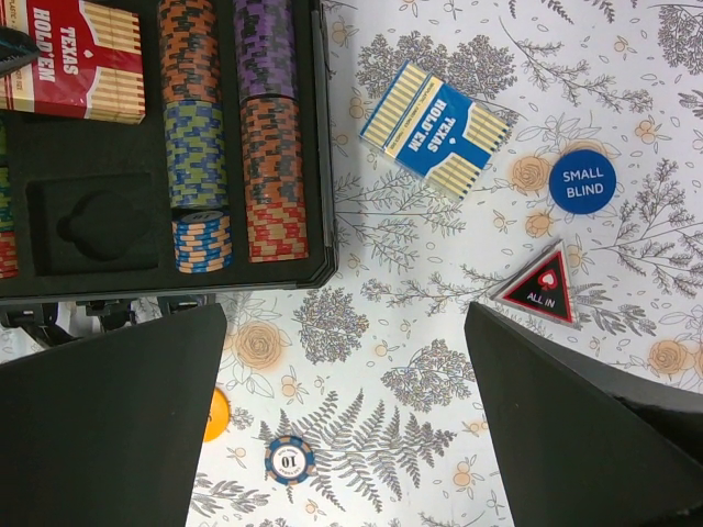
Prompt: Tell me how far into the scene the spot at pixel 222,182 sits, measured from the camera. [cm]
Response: Around 28.3 cm.

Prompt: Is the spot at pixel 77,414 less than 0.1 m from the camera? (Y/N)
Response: Y

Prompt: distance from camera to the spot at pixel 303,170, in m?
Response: It's 0.284 m away.

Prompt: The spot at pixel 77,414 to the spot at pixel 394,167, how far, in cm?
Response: approx 29.3 cm

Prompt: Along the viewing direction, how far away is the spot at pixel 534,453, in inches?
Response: Roughly 3.8 in from the viewpoint.

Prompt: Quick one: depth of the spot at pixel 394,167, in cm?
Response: About 33.4 cm.

